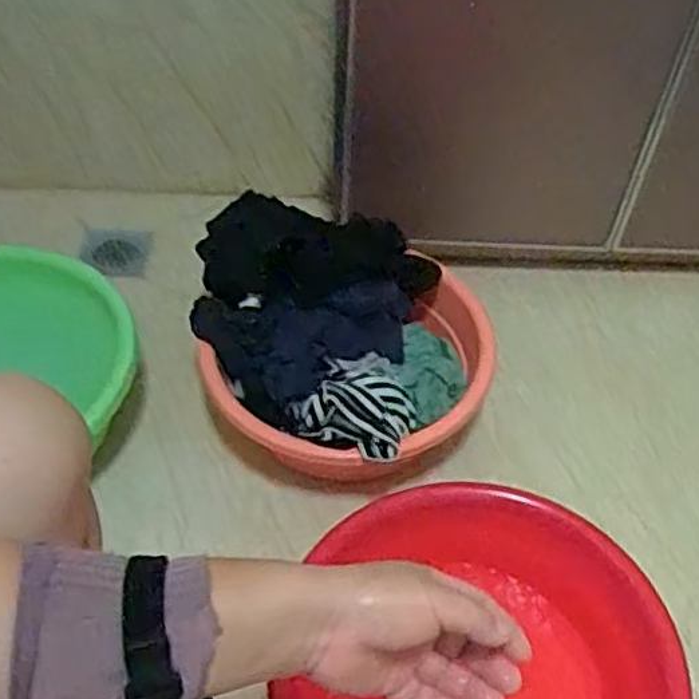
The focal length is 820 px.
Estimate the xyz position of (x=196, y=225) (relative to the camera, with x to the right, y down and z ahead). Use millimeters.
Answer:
(-248, -200, 1374)

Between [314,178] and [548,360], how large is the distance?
48.1 centimetres

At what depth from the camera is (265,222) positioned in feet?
3.330

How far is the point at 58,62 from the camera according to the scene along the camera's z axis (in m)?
1.244

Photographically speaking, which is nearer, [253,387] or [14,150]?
[253,387]

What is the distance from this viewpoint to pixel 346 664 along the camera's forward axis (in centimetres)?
43.5

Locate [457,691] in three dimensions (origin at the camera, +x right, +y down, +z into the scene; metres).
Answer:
(0.066, 0.208, 0.487)

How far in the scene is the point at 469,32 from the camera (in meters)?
1.114

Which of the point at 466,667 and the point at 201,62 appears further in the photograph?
the point at 201,62

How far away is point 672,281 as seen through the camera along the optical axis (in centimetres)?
118.4

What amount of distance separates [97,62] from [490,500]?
0.864 meters

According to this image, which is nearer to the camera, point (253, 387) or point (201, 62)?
point (253, 387)

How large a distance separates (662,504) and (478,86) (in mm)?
616

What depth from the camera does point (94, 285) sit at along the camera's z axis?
1031 millimetres

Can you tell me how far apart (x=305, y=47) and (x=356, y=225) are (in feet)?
0.999

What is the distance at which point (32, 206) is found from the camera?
137.0 cm

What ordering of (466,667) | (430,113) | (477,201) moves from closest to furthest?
(466,667)
(430,113)
(477,201)

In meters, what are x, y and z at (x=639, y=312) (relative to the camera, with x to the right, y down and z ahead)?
(0.408, -0.051, 1.143)

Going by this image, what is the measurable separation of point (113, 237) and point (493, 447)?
654mm

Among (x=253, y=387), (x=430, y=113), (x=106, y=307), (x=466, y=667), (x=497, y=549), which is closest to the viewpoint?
(x=466, y=667)

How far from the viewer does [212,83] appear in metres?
1.248

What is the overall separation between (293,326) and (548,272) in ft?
1.390

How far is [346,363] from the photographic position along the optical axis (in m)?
0.891
